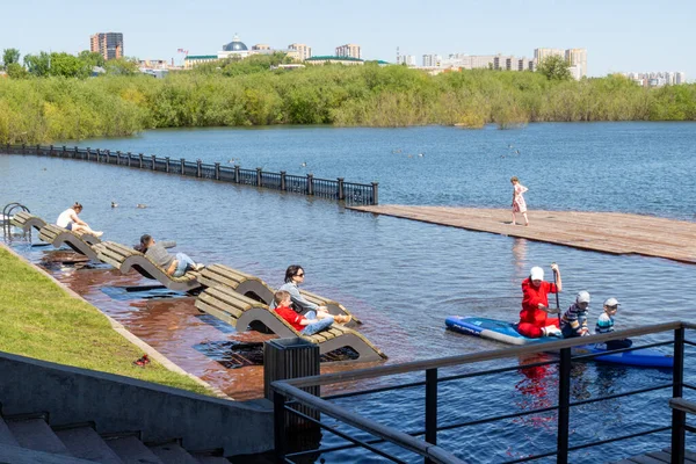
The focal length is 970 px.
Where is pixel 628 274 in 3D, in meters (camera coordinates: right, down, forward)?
(6.05, 0.91, 20.86)

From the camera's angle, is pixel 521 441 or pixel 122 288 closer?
pixel 521 441

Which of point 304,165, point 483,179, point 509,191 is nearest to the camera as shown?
point 509,191

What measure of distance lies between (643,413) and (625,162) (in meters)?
65.9

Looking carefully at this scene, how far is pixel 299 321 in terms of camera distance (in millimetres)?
14156

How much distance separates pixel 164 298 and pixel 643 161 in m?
64.2

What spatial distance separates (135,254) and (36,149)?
58.5 m

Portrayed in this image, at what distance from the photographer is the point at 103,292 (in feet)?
61.9

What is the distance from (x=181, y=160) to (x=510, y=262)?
33.6 m

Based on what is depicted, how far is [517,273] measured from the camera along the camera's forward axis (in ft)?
69.9

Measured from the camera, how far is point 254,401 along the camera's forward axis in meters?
10.1

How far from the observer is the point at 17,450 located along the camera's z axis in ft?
20.4

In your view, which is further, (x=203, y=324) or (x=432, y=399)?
(x=203, y=324)

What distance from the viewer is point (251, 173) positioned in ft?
159

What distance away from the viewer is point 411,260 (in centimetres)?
2319

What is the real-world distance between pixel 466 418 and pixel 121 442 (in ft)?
13.8

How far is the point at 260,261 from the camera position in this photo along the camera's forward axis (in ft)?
75.9

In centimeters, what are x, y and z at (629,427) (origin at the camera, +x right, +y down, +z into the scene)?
(322, 224, 1106)

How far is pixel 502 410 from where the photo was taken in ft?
38.0

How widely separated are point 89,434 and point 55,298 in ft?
27.6

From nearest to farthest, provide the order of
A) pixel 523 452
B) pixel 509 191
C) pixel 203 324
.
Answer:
pixel 523 452 < pixel 203 324 < pixel 509 191

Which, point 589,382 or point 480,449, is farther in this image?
point 589,382

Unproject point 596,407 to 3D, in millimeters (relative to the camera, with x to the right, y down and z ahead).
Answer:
(3056, 2158, 11867)
